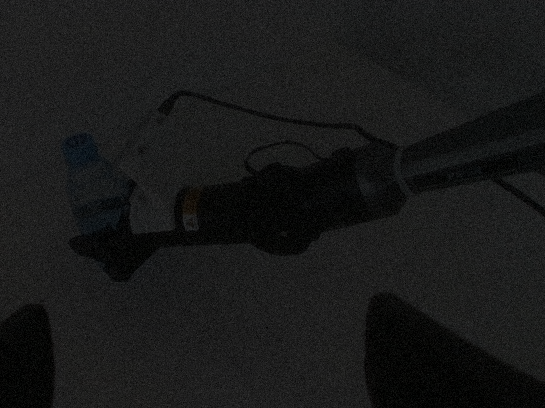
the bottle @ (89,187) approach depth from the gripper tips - 332 mm
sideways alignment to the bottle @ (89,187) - Left by 95 mm
